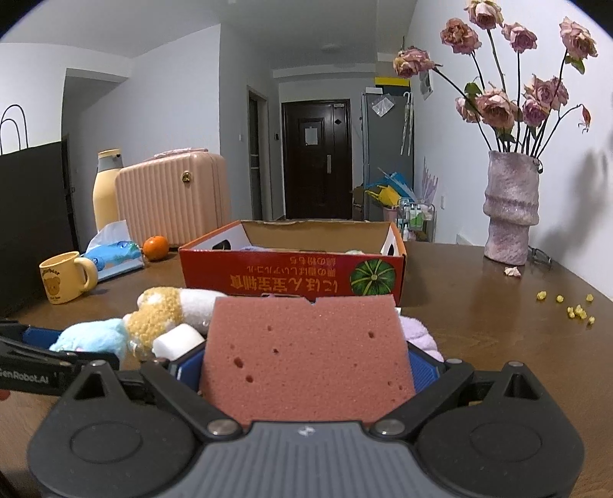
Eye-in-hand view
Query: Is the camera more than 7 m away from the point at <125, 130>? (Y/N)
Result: N.
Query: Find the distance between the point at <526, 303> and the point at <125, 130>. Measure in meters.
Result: 3.95 m.
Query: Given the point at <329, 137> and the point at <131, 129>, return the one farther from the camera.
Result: The point at <329, 137>.
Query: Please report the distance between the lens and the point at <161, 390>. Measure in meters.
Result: 0.07 m.
